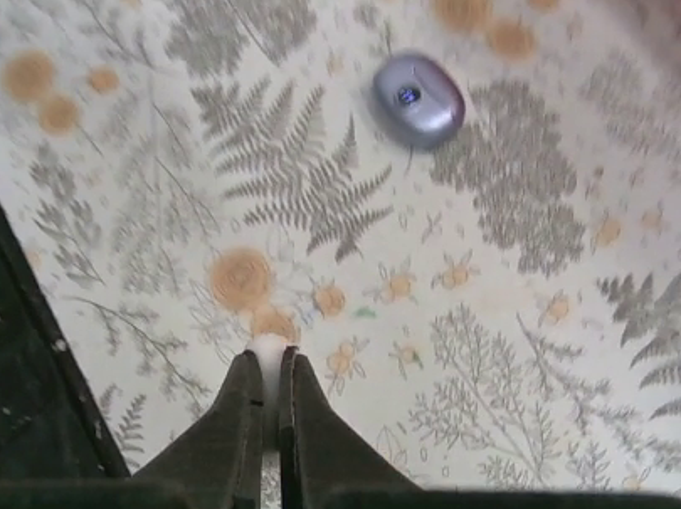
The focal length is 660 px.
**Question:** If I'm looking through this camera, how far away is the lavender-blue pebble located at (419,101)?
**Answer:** 41.2cm

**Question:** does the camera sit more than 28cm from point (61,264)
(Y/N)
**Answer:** Y

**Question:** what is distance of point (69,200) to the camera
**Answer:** 42.5cm

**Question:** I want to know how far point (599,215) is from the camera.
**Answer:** 41.9cm

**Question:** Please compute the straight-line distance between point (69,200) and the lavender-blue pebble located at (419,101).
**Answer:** 23.4cm

